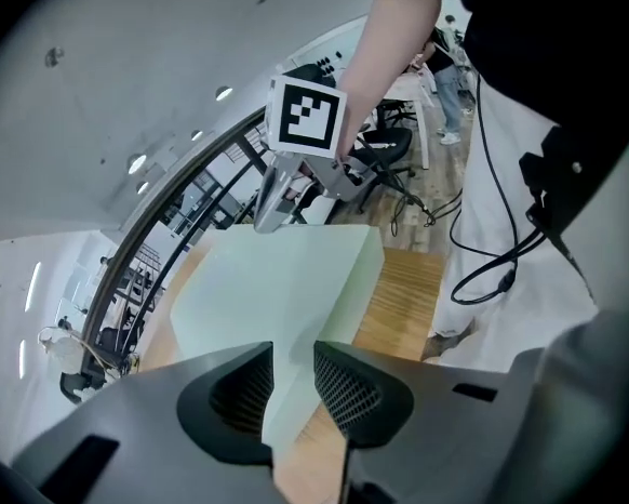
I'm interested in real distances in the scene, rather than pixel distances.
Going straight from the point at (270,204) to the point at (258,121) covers 110 cm.
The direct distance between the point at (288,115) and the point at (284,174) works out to 7 cm.
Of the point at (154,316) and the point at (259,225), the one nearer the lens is the point at (259,225).
